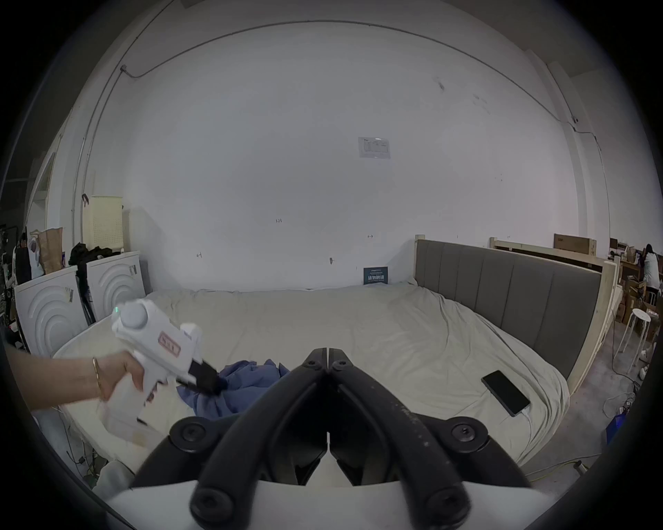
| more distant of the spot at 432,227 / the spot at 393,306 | the spot at 432,227 |
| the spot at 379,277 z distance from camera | 1345 mm |
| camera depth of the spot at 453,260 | 811 mm |
